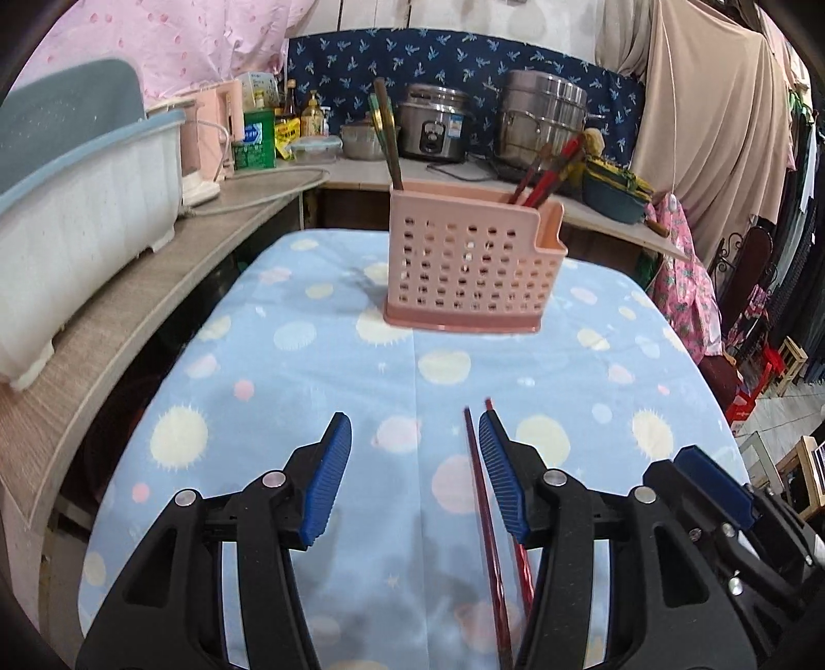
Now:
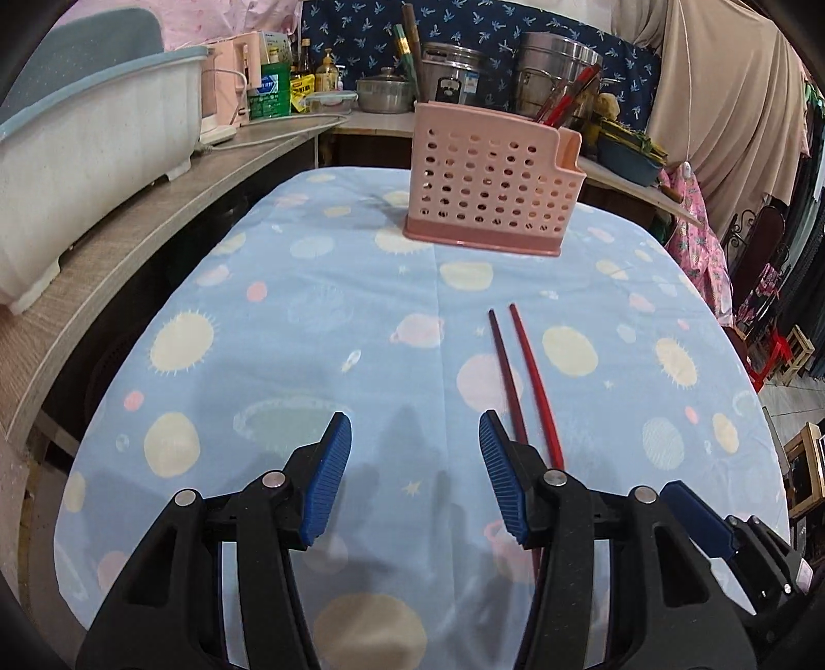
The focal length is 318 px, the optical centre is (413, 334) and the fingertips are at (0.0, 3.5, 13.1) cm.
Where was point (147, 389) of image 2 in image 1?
[151, 482]
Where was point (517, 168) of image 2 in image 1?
[496, 254]
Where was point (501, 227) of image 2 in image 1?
[480, 310]
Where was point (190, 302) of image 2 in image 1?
[182, 395]
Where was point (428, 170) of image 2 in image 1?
[406, 259]
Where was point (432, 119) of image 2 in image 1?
[408, 208]
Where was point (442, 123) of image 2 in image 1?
[418, 212]
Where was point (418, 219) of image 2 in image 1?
[398, 306]
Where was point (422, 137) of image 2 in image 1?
[399, 226]
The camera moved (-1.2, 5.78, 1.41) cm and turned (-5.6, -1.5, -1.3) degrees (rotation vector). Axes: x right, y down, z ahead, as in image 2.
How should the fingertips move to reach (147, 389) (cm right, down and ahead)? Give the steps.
Match in image 1: (151, 482)
Lens distortion: too large to triangulate
Estimated depth: about 17.2 cm
Right of the camera: about -19.9 cm
Down from the camera: about 4.1 cm
From the fingertips = (right, down, depth) - fingertips = (-19.9, 4.1, 17.2) - (0.0, 3.5, 13.1) = (-19.9, 0.6, 4.1) cm
Between the fingers? no
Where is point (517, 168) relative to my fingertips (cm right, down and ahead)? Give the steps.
Match in image 1: (496, 254)
Lens distortion: too large to triangulate
Estimated depth: about 26.4 cm
Right of the camera: about 10.0 cm
Down from the camera: about -15.9 cm
From the fingertips = (right, down, depth) - fingertips = (10.0, -15.9, 26.4) - (0.0, 3.5, 13.1) = (10.0, -19.4, 13.3) cm
Between the fingers? no
